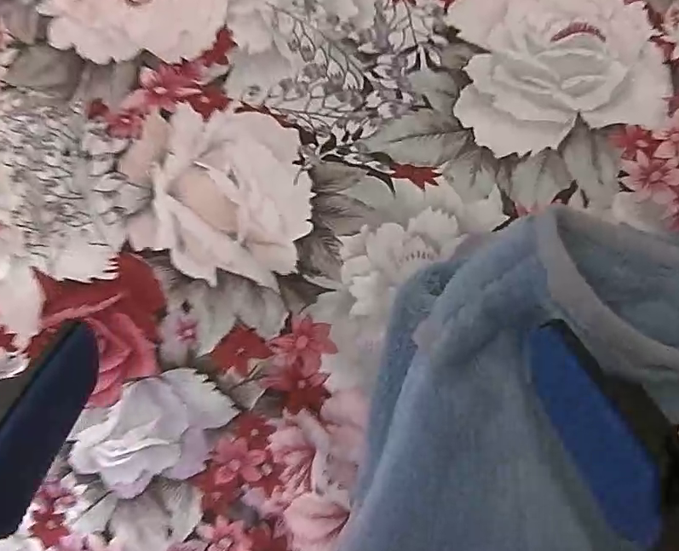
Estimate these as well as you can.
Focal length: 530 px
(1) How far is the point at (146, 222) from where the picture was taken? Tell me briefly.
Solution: 20.0cm or so.
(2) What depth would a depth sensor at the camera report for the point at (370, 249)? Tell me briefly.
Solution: 19.7cm.
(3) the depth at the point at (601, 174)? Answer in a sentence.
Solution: Its depth is about 19.3cm.
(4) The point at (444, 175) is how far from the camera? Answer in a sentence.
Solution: I'd estimate 20.1cm.
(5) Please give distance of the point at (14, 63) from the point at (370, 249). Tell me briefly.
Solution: Roughly 20.7cm.
